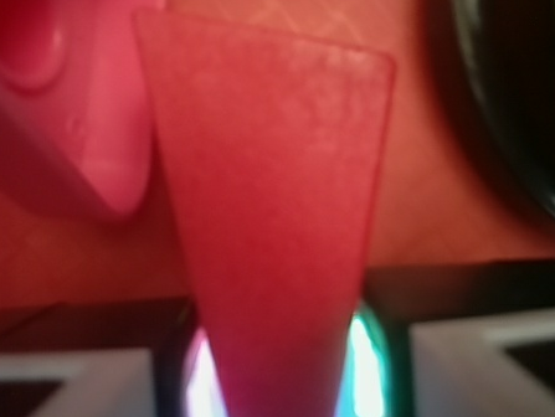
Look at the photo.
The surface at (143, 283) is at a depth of 7.1 centimetres.
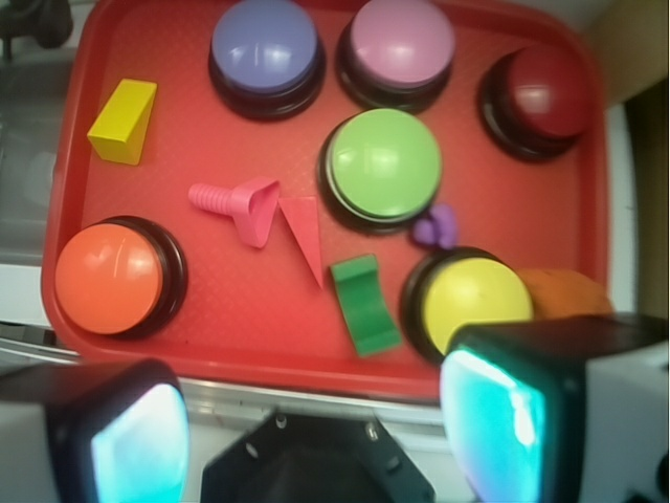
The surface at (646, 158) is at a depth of 26.4 centimetres.
